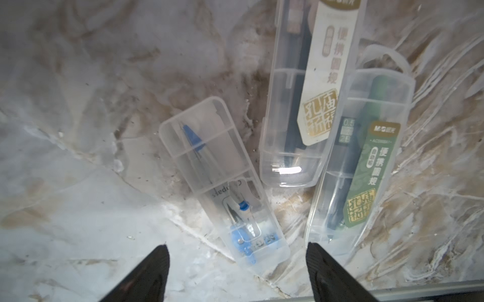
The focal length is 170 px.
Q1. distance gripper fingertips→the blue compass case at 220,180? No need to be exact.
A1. ~47 millimeters.

